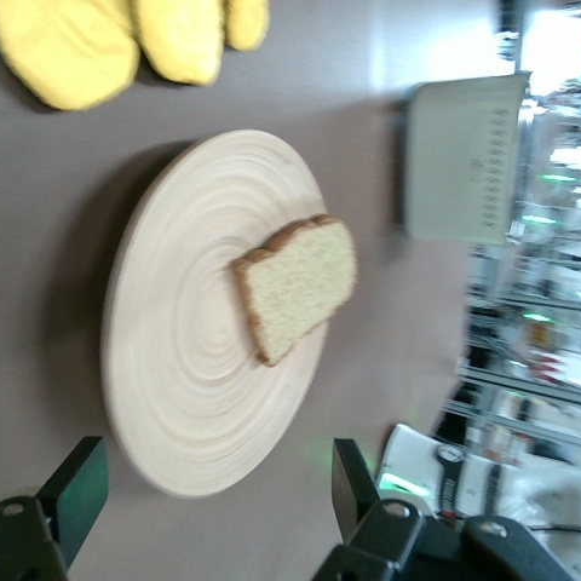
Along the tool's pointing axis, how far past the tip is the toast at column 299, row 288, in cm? Roughly 29.6cm.
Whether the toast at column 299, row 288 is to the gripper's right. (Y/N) Y
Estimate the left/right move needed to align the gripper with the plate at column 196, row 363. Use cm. That's 3.3cm left.
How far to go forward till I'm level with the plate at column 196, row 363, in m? About 0.227m.
